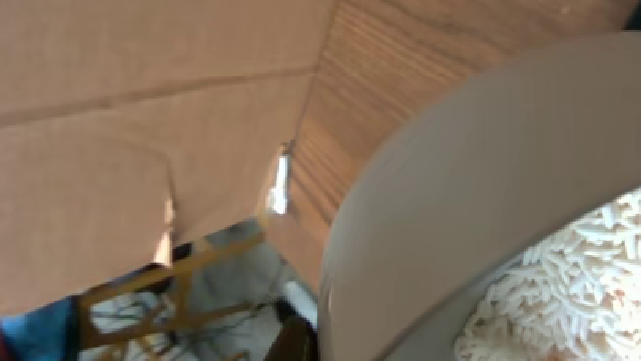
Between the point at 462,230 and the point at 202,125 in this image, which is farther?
the point at 202,125

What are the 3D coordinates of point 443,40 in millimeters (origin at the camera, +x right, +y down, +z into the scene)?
(74, -84, 304)

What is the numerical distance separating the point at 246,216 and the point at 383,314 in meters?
0.378

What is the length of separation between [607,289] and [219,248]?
1.654m

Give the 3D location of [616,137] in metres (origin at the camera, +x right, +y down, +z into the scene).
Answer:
(0.037, -0.005, 0.064)

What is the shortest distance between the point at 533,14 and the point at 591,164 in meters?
0.232

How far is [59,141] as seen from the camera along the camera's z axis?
0.261 m

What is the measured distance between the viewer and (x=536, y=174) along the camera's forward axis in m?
0.067

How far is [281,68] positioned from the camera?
0.352 m

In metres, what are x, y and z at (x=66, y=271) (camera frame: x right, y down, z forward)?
(-0.160, 0.057, 0.323)

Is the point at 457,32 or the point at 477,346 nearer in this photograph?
the point at 477,346

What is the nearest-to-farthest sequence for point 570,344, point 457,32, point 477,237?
point 477,237, point 570,344, point 457,32

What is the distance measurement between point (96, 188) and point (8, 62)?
0.323ft

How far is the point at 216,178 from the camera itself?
37.7 centimetres

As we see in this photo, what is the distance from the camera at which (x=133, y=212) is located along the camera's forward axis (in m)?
0.334

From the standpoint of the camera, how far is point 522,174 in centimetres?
6.9

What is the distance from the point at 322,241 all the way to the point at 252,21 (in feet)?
0.659

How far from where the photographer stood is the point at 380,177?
96mm

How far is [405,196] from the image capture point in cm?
8.5

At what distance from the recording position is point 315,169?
1.365 ft

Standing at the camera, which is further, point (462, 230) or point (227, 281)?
point (227, 281)

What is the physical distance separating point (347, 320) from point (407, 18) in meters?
0.274

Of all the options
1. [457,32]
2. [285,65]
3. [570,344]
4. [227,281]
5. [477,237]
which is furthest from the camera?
[227,281]
